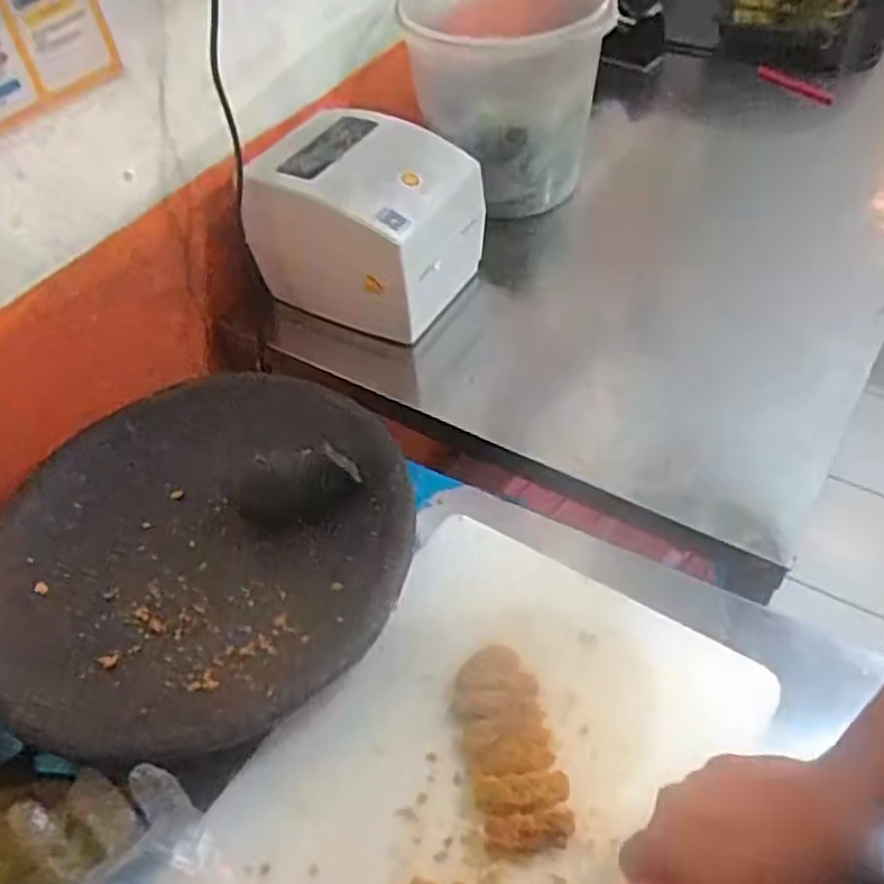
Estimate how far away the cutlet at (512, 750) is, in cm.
54.9
